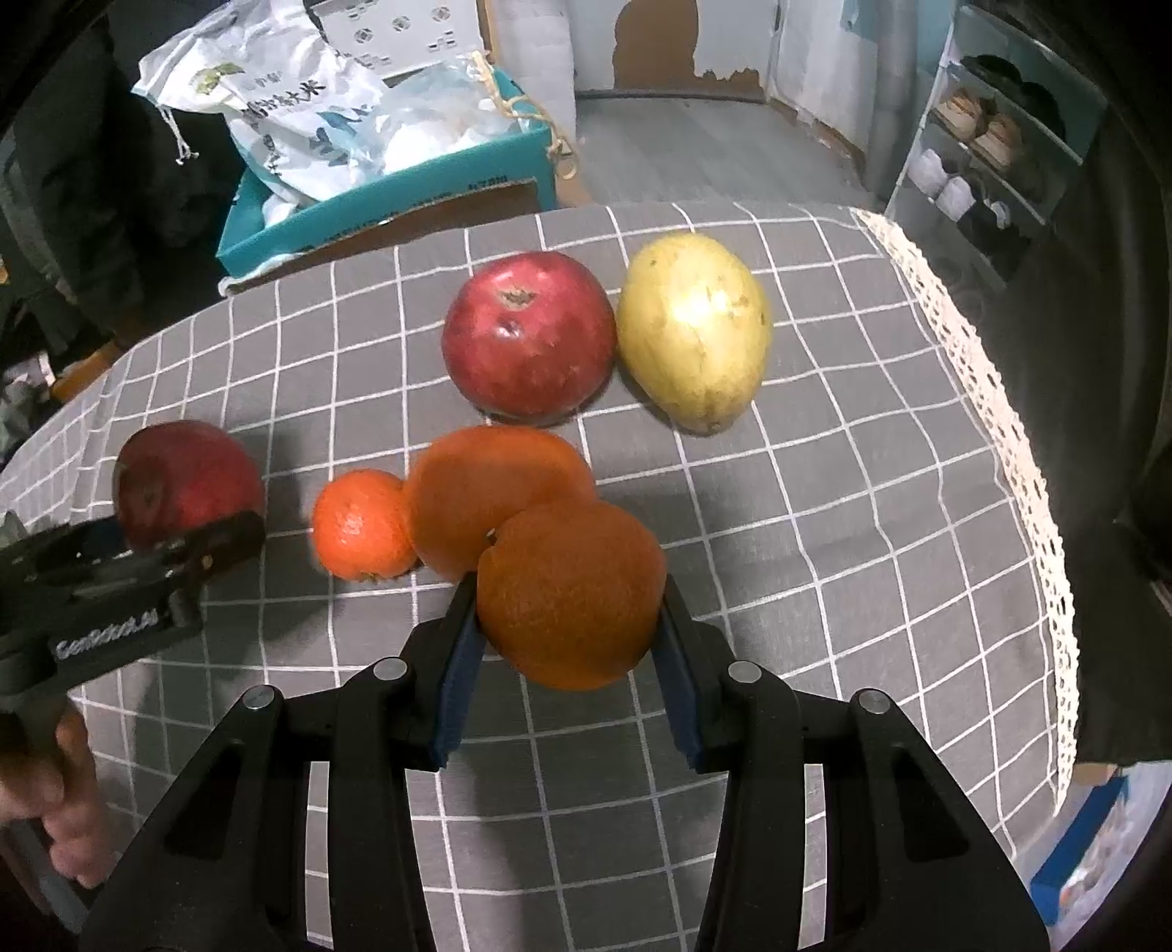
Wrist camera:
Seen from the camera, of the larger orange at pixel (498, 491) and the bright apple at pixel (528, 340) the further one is the bright apple.
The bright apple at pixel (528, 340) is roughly 67 mm across.
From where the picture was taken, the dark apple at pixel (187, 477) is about 122 mm away.
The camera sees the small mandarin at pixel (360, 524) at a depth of 146 mm.
